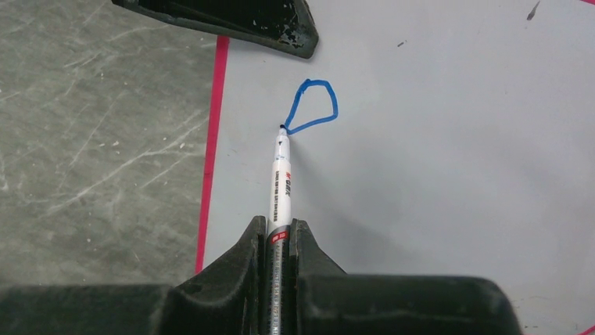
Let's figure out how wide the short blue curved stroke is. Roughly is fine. 1 in
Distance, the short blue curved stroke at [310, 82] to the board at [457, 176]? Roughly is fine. 5 in
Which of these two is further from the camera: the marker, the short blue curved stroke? the short blue curved stroke
